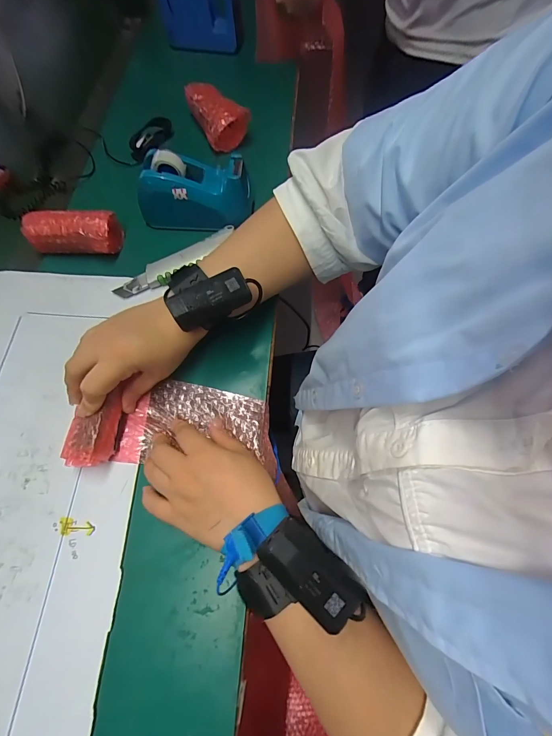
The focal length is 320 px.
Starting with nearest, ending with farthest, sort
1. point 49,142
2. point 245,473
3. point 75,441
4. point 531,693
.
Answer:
point 531,693, point 245,473, point 75,441, point 49,142

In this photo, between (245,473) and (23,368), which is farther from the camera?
(23,368)

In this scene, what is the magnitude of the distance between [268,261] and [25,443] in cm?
30.8

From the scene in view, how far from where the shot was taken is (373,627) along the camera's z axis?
0.710 feet

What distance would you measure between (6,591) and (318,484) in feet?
0.94

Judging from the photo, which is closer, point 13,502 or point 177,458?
point 177,458

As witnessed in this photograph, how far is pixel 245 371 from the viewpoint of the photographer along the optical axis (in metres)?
0.42

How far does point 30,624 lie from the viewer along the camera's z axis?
0.26m

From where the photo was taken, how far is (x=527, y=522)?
12.8 cm

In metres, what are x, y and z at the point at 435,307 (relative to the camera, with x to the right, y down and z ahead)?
(0.088, -0.033, 0.173)

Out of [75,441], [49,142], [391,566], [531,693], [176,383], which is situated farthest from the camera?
[49,142]

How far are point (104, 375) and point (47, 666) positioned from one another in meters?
0.24

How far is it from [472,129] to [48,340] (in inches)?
17.23

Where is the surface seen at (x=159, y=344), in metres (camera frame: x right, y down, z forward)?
(-0.105, -0.021, 0.288)

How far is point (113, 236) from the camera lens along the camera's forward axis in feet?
1.33

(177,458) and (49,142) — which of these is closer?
(177,458)

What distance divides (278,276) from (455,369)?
21.2cm

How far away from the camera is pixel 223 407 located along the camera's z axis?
1.109 feet

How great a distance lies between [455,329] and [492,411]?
0.150 ft

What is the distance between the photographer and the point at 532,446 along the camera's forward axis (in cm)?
14.2

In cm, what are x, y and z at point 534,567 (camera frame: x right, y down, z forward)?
(10.5, 8.1, 12.4)

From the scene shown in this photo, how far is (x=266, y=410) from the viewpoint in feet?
1.13

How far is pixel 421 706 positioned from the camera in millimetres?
190
